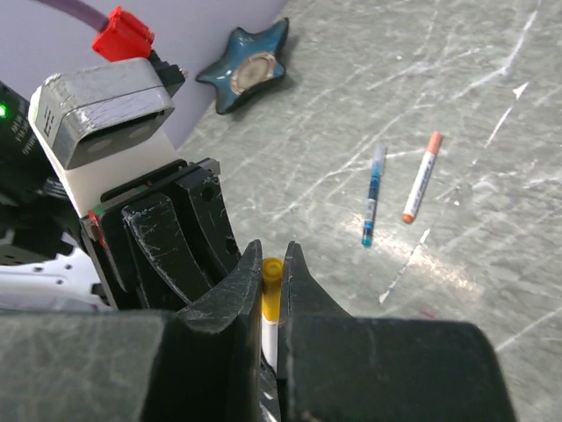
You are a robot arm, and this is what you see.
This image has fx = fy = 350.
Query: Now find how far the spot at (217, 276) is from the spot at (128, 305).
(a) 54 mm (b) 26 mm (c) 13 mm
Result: a
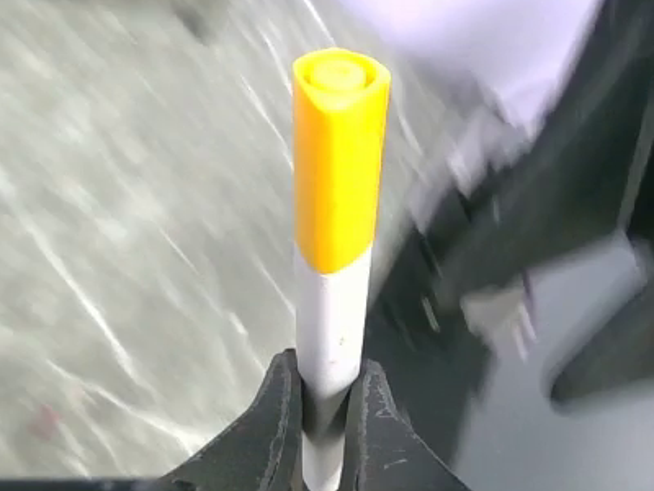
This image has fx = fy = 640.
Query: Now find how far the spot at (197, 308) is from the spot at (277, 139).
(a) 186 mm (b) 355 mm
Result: a
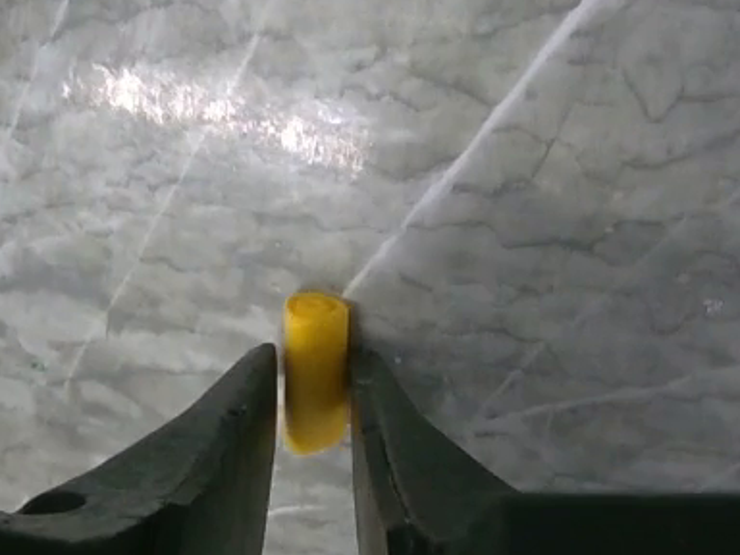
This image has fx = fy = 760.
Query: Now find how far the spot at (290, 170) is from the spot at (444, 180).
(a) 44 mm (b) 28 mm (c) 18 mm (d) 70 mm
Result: b
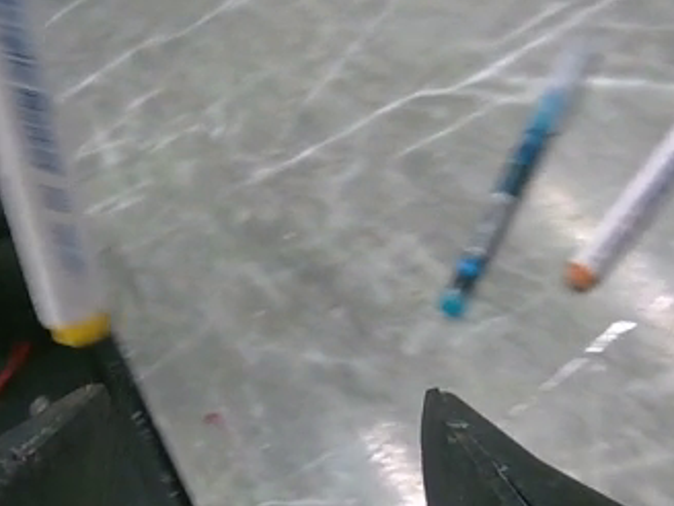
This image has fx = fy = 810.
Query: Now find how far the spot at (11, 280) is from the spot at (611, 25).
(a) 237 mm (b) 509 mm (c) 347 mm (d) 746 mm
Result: c
